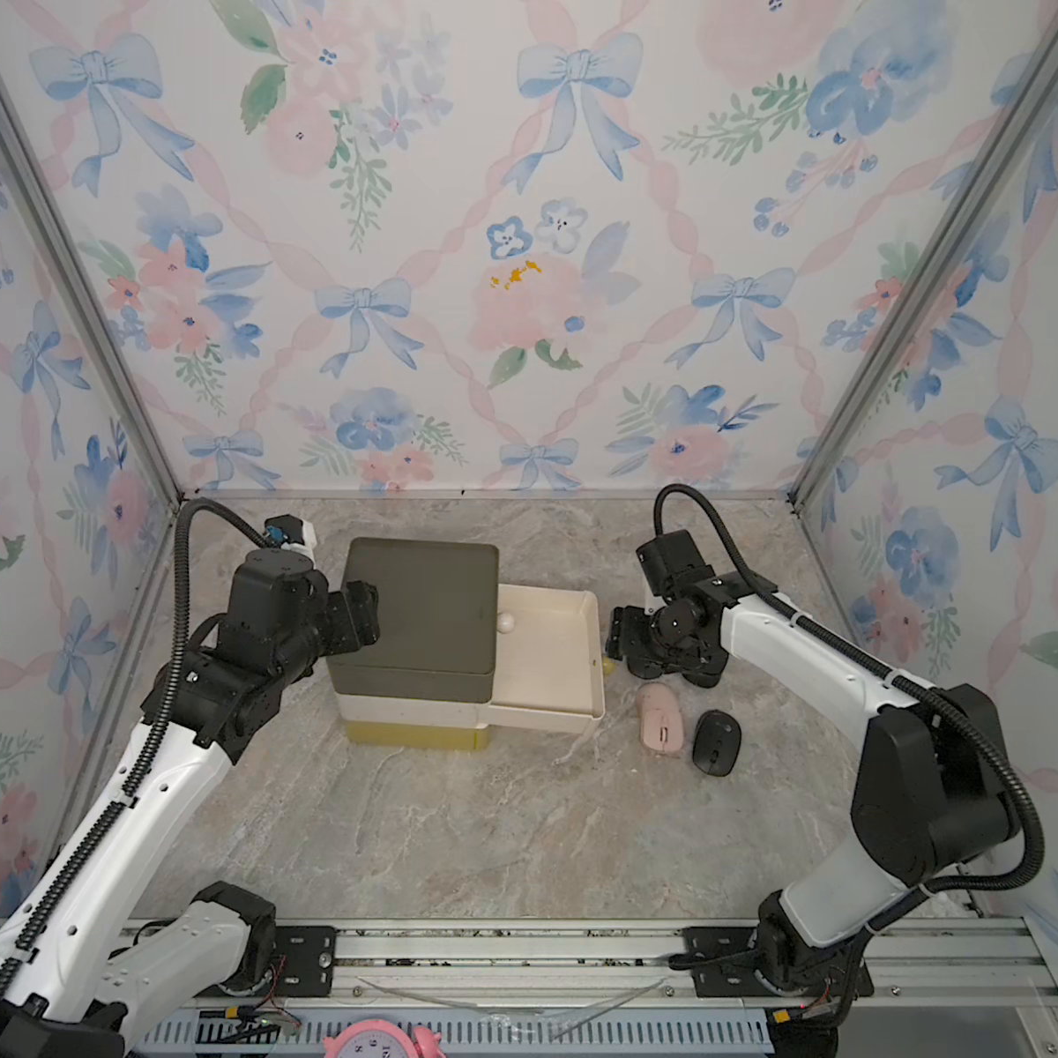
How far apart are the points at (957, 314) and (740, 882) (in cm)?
81.5
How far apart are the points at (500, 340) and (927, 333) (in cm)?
61.9
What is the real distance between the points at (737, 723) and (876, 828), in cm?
45.5
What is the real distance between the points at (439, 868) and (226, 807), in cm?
29.4
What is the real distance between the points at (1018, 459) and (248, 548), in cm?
110.9
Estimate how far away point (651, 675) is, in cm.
99.3
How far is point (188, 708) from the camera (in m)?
0.494
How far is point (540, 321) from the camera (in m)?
1.012
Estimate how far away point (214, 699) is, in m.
0.491
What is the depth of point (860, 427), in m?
1.111
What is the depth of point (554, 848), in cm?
84.2
